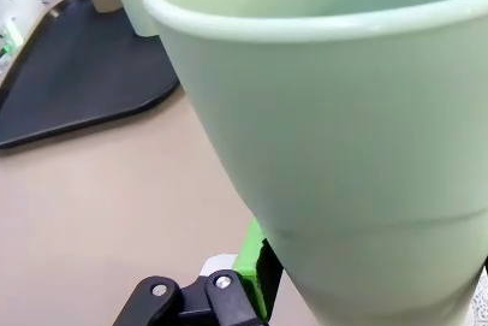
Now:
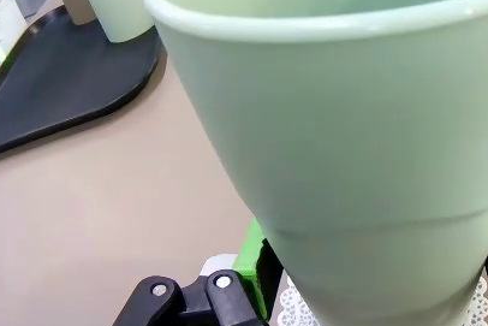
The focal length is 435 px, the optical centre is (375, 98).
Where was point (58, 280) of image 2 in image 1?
[97, 282]
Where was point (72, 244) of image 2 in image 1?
[110, 246]
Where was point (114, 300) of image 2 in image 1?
hidden
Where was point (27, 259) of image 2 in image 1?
[61, 258]
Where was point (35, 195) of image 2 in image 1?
[66, 192]
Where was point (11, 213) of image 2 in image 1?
[41, 209]
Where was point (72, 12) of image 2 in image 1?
out of view
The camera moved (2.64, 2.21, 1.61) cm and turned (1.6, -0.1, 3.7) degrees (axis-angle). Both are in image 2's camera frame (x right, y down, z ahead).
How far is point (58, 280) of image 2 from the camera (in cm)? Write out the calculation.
In image 1: (97, 282)
Lens distortion: too large to triangulate
Depth ~ 19.8 cm
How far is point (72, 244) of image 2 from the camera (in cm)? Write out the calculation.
In image 1: (110, 246)
Lens distortion: too large to triangulate
Depth ~ 22.0 cm
